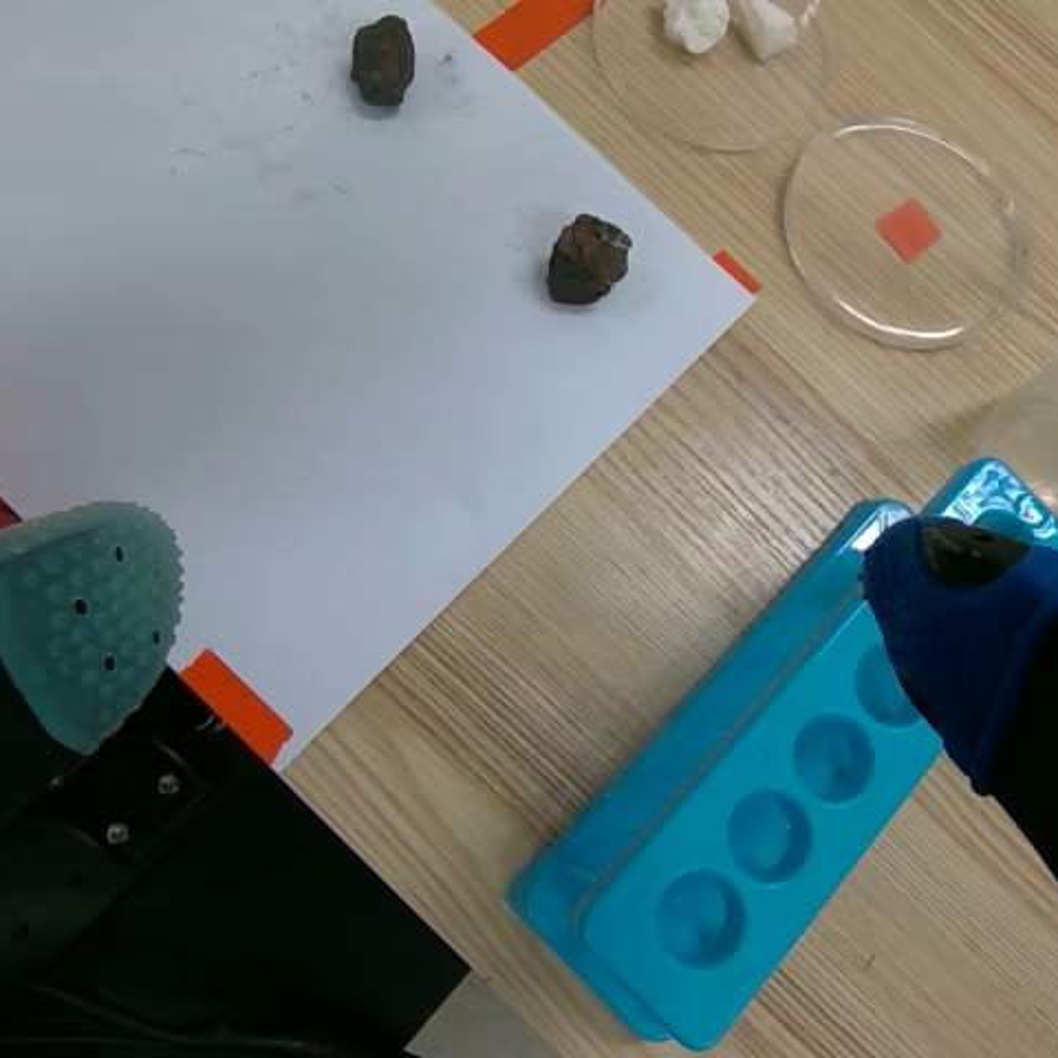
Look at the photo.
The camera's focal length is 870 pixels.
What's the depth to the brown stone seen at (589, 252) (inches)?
11 in.
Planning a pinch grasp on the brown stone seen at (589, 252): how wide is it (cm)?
2 cm.
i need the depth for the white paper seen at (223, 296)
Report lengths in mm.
265 mm.
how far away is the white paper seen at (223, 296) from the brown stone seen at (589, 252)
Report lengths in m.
0.11 m.
